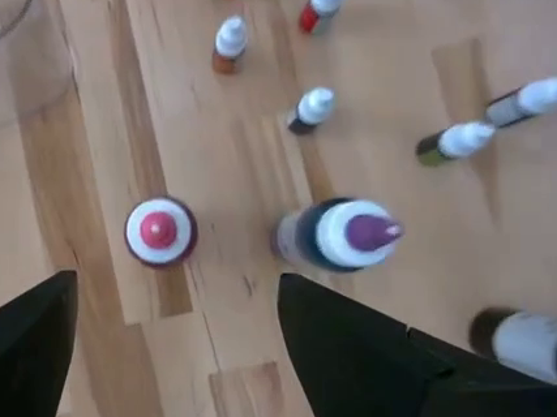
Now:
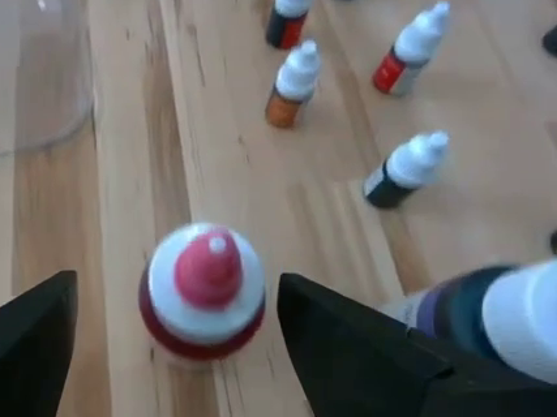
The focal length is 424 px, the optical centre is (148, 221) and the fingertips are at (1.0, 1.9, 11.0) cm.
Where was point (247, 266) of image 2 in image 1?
[179, 223]
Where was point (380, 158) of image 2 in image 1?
[299, 95]
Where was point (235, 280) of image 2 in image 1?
[174, 237]
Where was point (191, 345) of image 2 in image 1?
[155, 264]
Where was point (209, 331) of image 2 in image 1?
[163, 257]
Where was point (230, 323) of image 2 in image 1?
[174, 252]
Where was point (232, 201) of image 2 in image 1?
[189, 138]
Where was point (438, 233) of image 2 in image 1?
[340, 151]
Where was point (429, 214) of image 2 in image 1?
[334, 136]
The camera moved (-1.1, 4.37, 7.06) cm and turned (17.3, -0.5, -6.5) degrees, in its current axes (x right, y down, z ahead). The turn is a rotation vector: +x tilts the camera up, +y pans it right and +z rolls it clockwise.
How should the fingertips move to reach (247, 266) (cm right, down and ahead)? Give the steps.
Match in image 1: (179, 223)
Lens distortion: small
Without the rotation = (179, 223) rotated by (-17.3, 0.5, 6.5) degrees = (176, 359)
Disparity in y = 359 - 266 = 93 px
Pixels from centre = 359 - 221 = 138 px
Depth = (focal length * move down - pixels from centre * move ahead) / disparity = (424 * 4.37 - 138 * 7.06) / 93 = (1852.88 - 974.28) / 93 = 878.6 / 93 = 9.4 cm
Right of the camera = (x - centre x) * depth / focal length = (247 - 148) * 9.4 / 424 = 2.2 cm
Down from the camera = (y - centre y) * depth / focal length = (266 - 221) * 9.4 / 424 = 1.0 cm
Offset = (right, down, depth) - fingertips = (2.2, 1.0, 9.4) - (1.0, 1.9, 11.0) = (1.2, -0.9, -1.6) cm
Would closing now pinch that exact spot? maybe
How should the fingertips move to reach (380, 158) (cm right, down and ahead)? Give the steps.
Match in image 1: (299, 95)
Lens distortion: small
Without the rotation = (299, 95) rotated by (-17.3, 0.5, 6.5) degrees = (303, 243)
Disparity in y = 243 - 158 = 85 px
Pixels from centre = 243 - 221 = 22 px
Depth = (focal length * move down - pixels from centre * move ahead) / disparity = (424 * 4.37 - 22 * 7.06) / 85 = (1852.88 - 155.32) / 85 = 1697.56 / 85 = 20.0 cm
Right of the camera ~ 11.1 cm
Down from the camera ~ -3.0 cm
Offset = (right, down, depth) - fingertips = (11.1, -3.0, 20.0) - (1.0, 1.9, 11.0) = (10.1, -4.9, 9.0) cm
Would closing now pinch that exact spot? no
